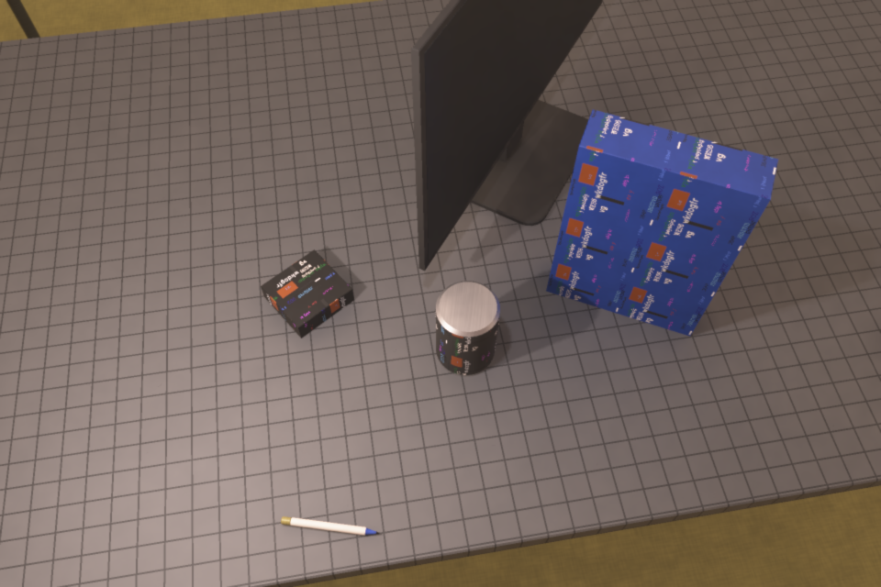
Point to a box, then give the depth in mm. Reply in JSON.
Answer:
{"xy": [307, 293], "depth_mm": 1001}

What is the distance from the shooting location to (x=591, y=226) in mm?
892

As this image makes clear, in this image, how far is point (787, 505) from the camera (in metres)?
1.614

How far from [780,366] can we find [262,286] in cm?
65.8

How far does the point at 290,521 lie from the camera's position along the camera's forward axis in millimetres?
875

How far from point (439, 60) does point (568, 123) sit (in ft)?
1.640

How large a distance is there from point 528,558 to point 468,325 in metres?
0.843

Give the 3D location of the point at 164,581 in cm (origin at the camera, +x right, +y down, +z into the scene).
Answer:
(-29.7, 31.0, 84.9)

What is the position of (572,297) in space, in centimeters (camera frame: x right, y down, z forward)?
(17.2, 0.5, 102.7)

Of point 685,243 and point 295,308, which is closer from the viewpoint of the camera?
point 685,243

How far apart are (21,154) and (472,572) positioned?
1082mm

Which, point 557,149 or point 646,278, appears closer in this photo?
point 646,278

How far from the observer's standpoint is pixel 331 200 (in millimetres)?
1114

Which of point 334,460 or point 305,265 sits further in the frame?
point 305,265

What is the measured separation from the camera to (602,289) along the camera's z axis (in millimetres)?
987

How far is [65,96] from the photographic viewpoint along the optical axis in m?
1.216

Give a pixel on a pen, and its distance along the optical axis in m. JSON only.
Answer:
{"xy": [327, 526], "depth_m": 0.872}

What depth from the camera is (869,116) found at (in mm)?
1199

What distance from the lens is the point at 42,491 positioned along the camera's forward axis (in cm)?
89.9
